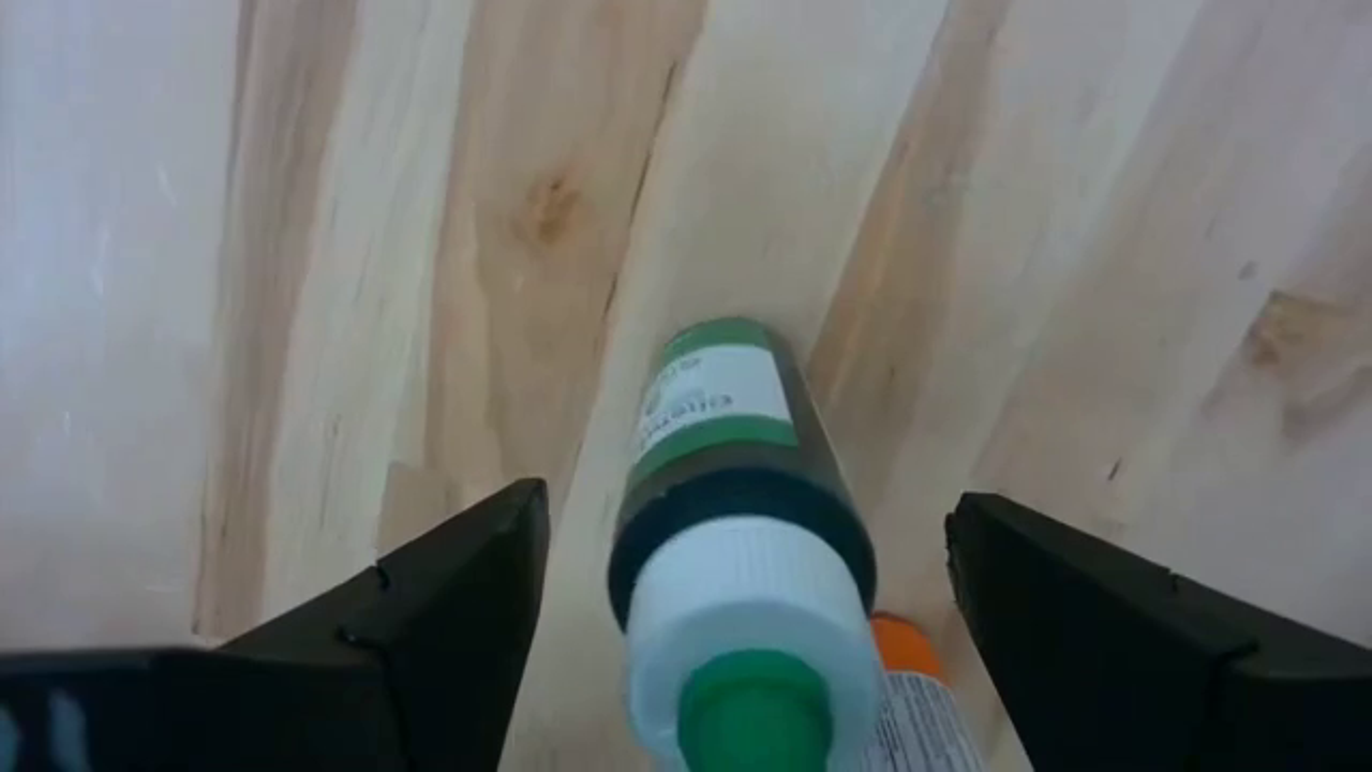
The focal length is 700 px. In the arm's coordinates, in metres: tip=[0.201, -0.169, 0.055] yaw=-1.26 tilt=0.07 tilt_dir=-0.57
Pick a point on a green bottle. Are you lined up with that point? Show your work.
Green bottle: pixel (729, 505)
Where the gripper would land: (756, 514)
Gap right in the image ≈ -0.007 m
Gap up in the image ≈ 0.015 m
Image right, in the arm's axes = (cos(yaw), sin(yaw)) = (cos(-1.26), sin(-1.26)) = (0.306, -0.952)
Image up, in the arm's axes = (-sin(yaw), cos(yaw)) = (0.952, 0.306)
Move = gap right × image right + gap up × image up = -0.007 × (0.306, -0.952) + 0.015 × (0.952, 0.306) = (0.012, 0.011) m
Target = tip + move = (0.201, -0.169) + (0.012, 0.011) = (0.213, -0.158) m
Distance to move = √(0.012² + 0.011²) = 0.016 m
Lined up (within 0.02 m)? 0.016 < 0.02, so yes
